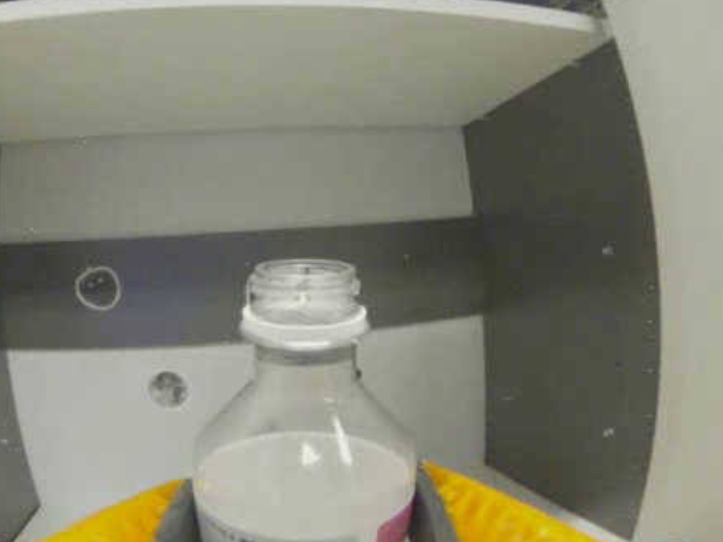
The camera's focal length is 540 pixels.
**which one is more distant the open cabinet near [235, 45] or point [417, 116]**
Point [417, 116]

